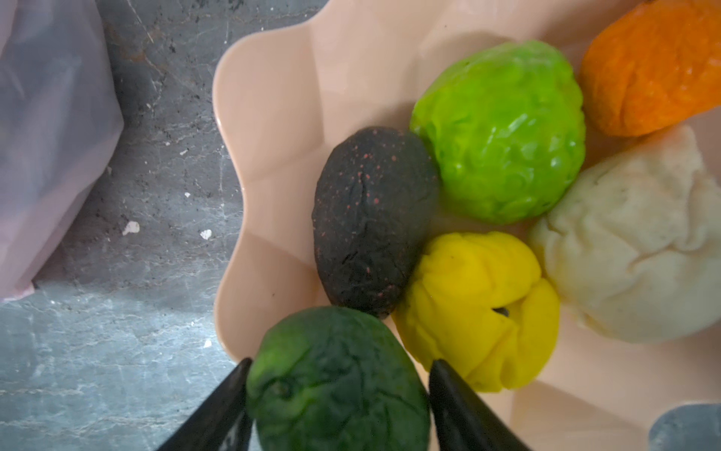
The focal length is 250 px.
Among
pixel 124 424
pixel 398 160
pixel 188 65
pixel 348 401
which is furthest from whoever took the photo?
pixel 124 424

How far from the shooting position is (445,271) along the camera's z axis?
0.101 meters

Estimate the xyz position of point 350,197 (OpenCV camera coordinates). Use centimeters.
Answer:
(0.2, -1.0, 10.1)

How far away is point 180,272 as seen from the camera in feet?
0.571

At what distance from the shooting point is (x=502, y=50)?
0.098m

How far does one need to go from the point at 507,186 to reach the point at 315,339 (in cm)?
8.8

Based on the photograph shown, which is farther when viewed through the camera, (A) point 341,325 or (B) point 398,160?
(B) point 398,160

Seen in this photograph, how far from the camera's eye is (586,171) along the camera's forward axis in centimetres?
11.3

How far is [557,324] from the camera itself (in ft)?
0.341

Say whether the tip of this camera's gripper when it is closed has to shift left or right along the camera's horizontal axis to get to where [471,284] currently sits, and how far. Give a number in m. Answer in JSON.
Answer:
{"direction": "right", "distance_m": 0.050}

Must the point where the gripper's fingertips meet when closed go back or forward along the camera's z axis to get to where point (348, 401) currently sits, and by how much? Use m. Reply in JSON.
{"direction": "back", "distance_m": 0.027}

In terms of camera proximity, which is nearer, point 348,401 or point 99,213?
point 348,401

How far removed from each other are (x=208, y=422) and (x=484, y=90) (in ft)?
0.431

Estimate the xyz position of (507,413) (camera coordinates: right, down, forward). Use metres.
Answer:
(0.088, 0.095, 0.136)

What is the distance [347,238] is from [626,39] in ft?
0.413

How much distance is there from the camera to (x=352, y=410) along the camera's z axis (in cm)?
6.7

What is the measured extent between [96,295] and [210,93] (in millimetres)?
155

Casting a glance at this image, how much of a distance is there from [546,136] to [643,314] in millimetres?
71

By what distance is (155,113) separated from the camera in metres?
0.166

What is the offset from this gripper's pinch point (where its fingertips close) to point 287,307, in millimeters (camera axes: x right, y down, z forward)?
(-27, -13, 28)

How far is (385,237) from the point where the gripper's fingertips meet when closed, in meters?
0.049

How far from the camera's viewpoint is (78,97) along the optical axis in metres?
0.135

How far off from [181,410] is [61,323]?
4.11 inches

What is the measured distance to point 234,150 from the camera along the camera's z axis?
0.348 ft

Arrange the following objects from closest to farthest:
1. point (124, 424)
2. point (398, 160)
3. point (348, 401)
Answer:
point (348, 401)
point (398, 160)
point (124, 424)

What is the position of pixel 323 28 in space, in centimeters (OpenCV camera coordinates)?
(-1.0, -8.1, 11.0)

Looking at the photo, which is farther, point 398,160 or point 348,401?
point 398,160
